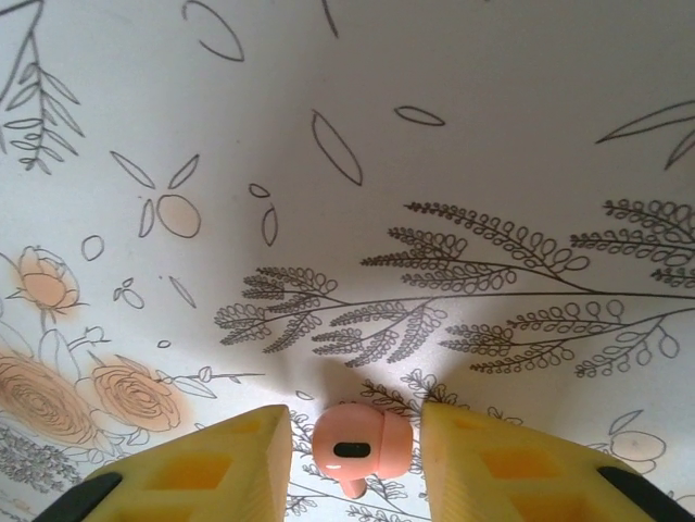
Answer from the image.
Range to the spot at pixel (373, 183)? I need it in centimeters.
6.8 cm
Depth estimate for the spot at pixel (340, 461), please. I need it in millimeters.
93 mm
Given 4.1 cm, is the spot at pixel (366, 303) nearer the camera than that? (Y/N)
N
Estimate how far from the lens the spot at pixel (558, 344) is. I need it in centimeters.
7.5 cm
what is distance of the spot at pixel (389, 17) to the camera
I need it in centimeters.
5.6 cm
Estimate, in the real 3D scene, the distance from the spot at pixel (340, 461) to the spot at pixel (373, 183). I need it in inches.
2.4 in
